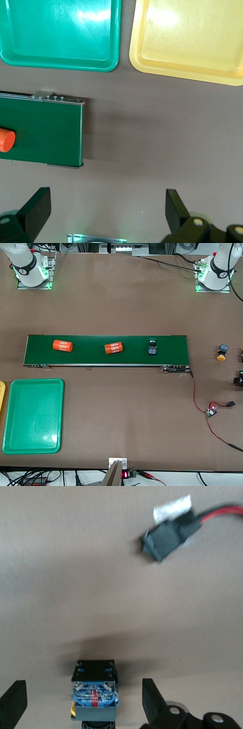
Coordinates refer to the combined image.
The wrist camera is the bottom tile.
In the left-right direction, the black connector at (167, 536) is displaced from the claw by 5.4 centimetres to the right.
